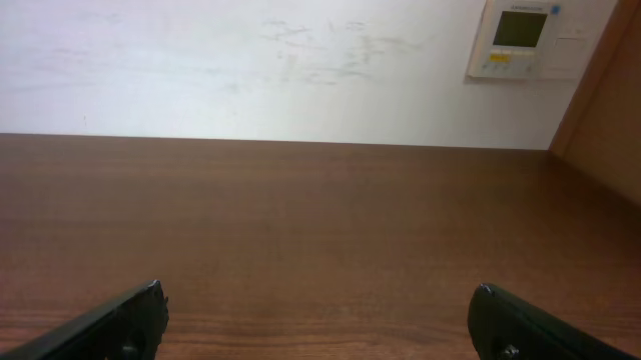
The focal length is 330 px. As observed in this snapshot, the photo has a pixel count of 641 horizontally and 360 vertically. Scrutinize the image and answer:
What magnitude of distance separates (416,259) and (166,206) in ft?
1.038

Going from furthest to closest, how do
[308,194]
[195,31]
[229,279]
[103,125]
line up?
[103,125]
[195,31]
[308,194]
[229,279]

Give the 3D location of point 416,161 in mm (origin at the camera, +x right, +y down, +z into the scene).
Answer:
(176, -31, 582)

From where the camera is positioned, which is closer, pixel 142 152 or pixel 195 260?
pixel 195 260

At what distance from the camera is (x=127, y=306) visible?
0.250ft

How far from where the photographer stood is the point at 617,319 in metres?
0.307

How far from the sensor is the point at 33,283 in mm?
301

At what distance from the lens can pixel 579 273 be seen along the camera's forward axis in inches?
14.14

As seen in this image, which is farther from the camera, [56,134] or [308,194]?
[56,134]

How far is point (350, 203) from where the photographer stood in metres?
0.452

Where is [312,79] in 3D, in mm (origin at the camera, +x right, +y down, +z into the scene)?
(-8, -175, 572)

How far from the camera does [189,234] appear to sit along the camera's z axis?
1.230 feet

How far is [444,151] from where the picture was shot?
631 mm

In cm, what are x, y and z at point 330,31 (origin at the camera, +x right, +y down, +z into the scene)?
(2.1, -24.4, 53.7)

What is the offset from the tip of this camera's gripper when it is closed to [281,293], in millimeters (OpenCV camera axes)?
(-34, 75, 215)

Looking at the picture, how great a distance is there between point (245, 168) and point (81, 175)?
0.236 meters

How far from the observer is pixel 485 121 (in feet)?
2.062

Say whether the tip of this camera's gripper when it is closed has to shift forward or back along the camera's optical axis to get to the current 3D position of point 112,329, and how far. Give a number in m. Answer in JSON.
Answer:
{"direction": "back", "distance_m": 0.024}

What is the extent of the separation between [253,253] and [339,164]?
0.250 m

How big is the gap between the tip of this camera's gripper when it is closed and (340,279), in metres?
0.246

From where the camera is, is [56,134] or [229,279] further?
[56,134]

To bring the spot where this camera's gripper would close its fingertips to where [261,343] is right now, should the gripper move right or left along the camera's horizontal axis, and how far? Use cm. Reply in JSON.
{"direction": "left", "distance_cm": 4.5}

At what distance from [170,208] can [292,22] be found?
34.7cm

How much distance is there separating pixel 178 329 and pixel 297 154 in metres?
0.359

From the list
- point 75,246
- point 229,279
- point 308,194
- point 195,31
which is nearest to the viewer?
point 229,279

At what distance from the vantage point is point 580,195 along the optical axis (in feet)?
1.693

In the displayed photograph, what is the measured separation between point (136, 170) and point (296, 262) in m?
0.313
